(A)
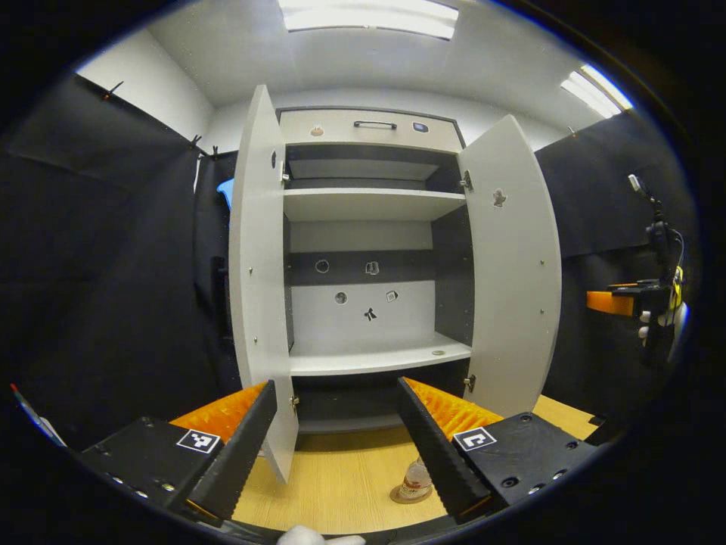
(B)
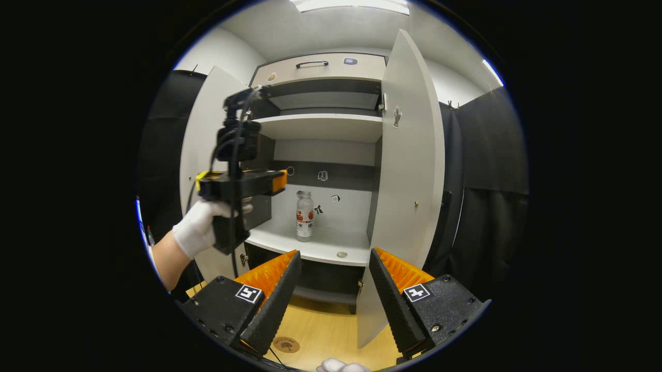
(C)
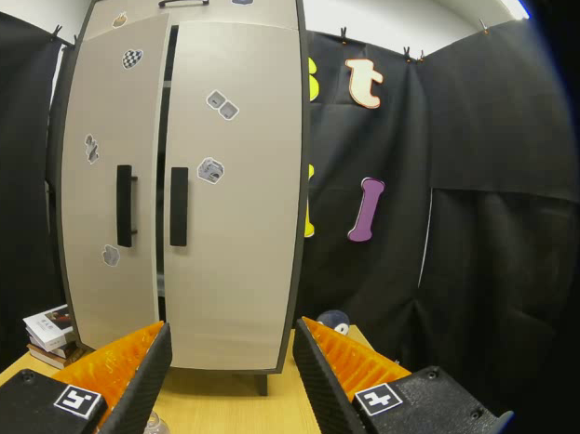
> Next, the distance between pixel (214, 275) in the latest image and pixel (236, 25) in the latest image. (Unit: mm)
I'd say 574 millimeters.
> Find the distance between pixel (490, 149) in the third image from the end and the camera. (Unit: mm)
About 417 millimeters from the camera.
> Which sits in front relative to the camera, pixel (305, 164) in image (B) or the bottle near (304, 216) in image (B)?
The bottle near (304, 216) in image (B) is nearer.
